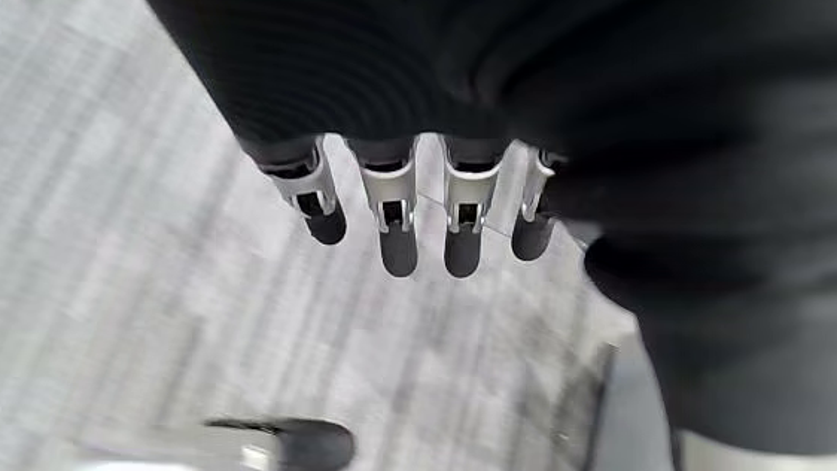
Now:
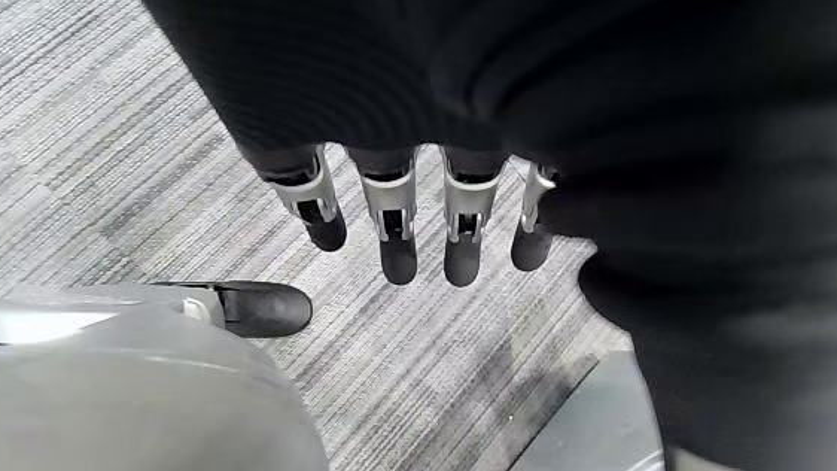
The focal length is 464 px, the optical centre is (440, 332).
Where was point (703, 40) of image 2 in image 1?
on the gripper
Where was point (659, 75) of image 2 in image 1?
on the gripper
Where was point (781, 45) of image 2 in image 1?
on the gripper
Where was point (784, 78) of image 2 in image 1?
on the gripper
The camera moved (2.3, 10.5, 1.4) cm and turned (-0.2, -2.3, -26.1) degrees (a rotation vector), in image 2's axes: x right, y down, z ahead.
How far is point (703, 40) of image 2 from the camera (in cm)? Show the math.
Same point in image 1: it moves with the camera, so can't triangulate
Estimated depth ~ 5.0 cm
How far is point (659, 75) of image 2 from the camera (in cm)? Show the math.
Same point in image 1: it moves with the camera, so can't triangulate
Estimated depth ~ 5.4 cm
